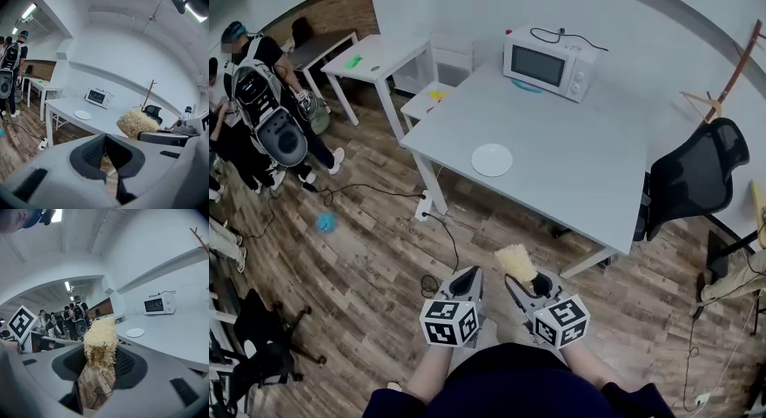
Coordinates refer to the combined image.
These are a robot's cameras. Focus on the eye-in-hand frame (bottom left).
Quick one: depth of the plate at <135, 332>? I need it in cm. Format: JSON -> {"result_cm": 48.8}
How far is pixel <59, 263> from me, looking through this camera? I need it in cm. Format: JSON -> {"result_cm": 128.0}
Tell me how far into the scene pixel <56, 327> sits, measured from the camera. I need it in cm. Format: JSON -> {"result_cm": 202.0}
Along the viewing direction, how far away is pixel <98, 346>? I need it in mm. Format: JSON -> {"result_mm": 83}
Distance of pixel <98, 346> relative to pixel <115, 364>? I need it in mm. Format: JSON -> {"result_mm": 46}
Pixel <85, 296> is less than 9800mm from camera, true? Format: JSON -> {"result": true}
